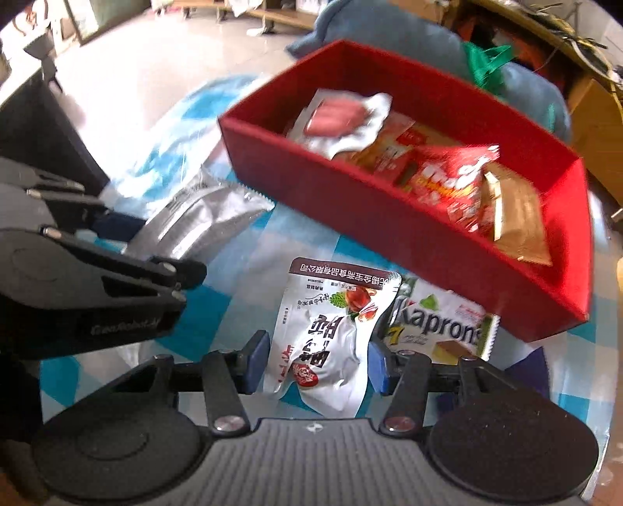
Question: Please tell me whether the spot at pixel [282, 475] or the spot at pixel [474, 303] is farther from the camera.
Answer: spot at pixel [474, 303]

Question: what depth is the spot at pixel [466, 287] at
[millimeters] Number only.
Answer: 175

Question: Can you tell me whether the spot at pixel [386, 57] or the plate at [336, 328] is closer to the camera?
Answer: not in frame

Question: Compare the depth of the red box at [389, 217] and the spot at pixel [358, 376]; which is closer to the camera?
Answer: spot at pixel [358, 376]

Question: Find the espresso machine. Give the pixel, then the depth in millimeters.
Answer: no espresso machine in this image

